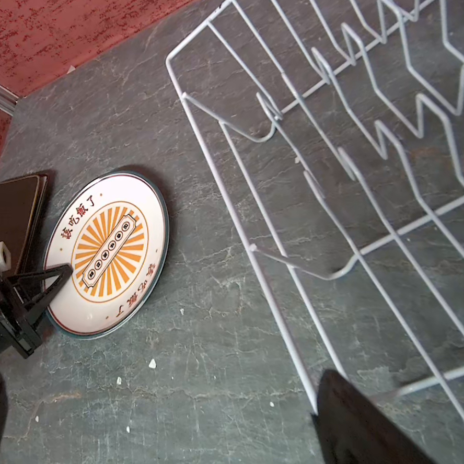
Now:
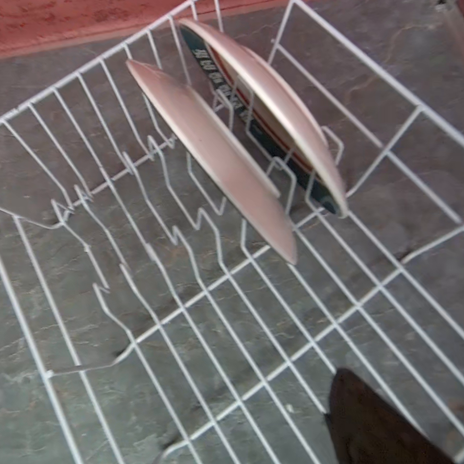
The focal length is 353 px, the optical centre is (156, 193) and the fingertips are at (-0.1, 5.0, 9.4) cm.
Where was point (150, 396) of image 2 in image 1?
[380, 322]
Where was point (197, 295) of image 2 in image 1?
[459, 199]
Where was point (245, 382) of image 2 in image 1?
out of view
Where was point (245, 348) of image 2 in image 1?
out of view
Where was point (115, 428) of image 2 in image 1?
[335, 348]
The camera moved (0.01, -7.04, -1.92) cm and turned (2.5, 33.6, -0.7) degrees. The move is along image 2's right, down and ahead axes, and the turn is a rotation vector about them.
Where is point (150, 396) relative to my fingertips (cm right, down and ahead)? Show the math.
Match in image 1: (380, 322)
Lens distortion: small, but non-square pixels can throw off triangulation
Depth: about 31.7 cm
Right of the camera: about -0.5 cm
Down from the camera: about 17.1 cm
Offset = (right, down, depth) - fingertips = (-0.5, 17.1, 31.7) - (-0.1, 5.0, 9.4) = (-0.4, 12.1, 22.3) cm
Between the fingers? no
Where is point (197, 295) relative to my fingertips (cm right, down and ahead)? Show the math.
Match in image 1: (459, 199)
Lens distortion: small, but non-square pixels can throw off triangulation
Depth: about 34.2 cm
Right of the camera: about 4.0 cm
Down from the camera: about 9.2 cm
Offset = (right, down, depth) - fingertips = (4.0, 9.2, 34.2) - (-0.1, 5.0, 9.4) = (4.1, 4.2, 24.8) cm
Between the fingers? no
